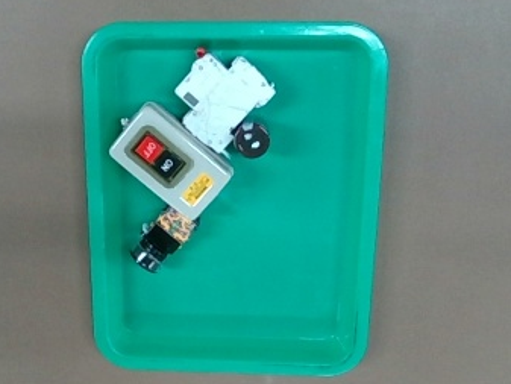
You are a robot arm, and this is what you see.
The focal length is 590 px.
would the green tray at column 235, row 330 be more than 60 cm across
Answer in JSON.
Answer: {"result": false}
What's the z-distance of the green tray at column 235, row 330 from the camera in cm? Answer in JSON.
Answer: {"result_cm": 59.3}
